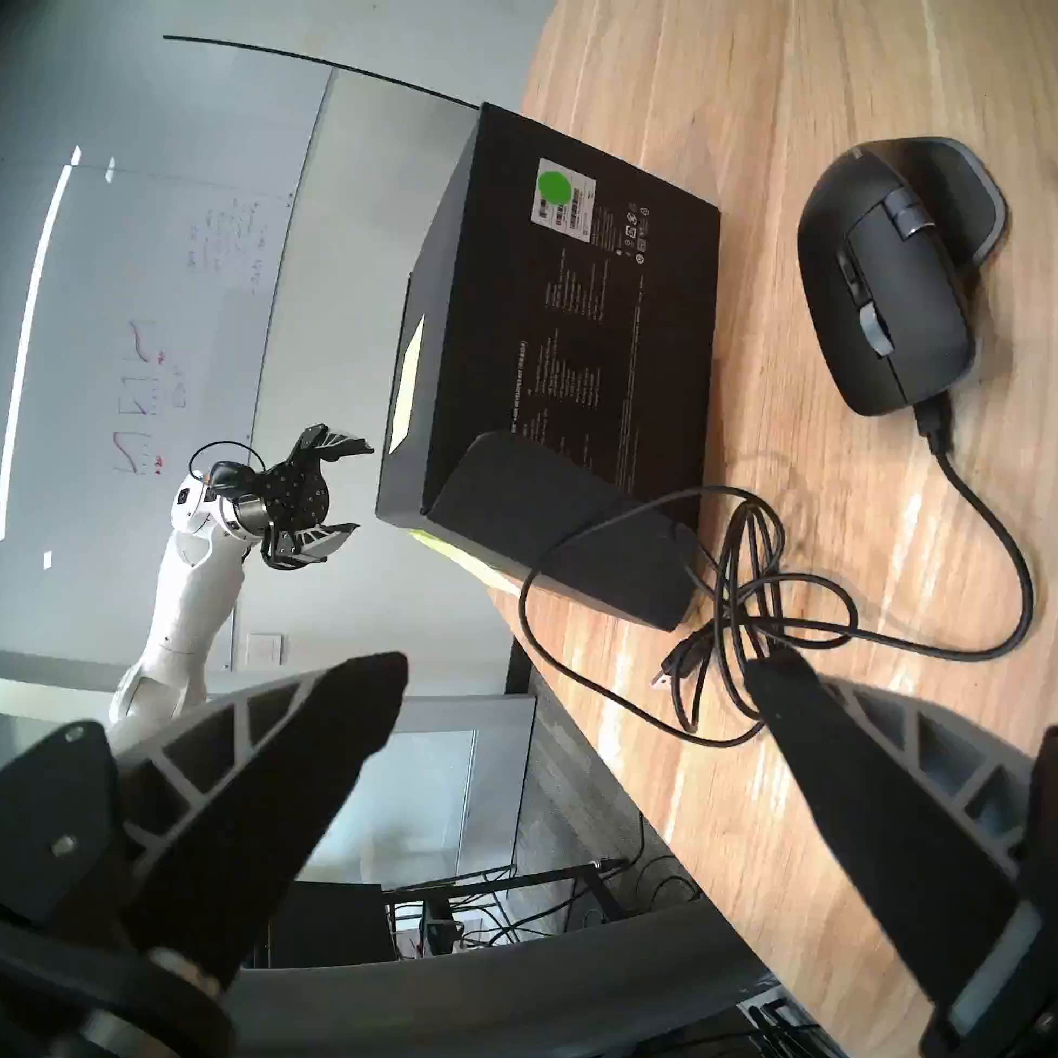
Operator: Suppose the image is mirrored so that its top and bottom trade places. Is the black mouse then on the left or right side?
(1) left (2) right
Robot: (2)
Operator: If the photo were mistakenly rotated 180 degrees and then flipped left-to-right, which side of centre would the black mouse be on, left or right?
(1) left (2) right
Robot: (2)
